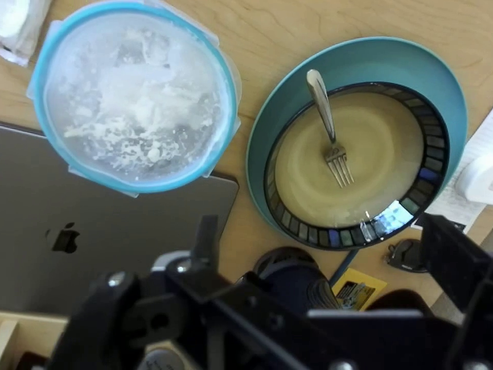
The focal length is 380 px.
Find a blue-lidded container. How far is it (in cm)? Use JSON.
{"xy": [136, 97], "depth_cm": 31.6}
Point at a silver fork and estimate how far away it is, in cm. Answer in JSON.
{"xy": [324, 111], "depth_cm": 35.9}
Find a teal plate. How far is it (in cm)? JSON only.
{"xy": [409, 59], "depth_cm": 40.3}
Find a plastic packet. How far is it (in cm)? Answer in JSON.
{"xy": [7, 26], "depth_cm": 32.5}
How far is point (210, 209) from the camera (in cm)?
44.5
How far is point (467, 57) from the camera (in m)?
0.423
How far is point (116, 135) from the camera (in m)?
0.325
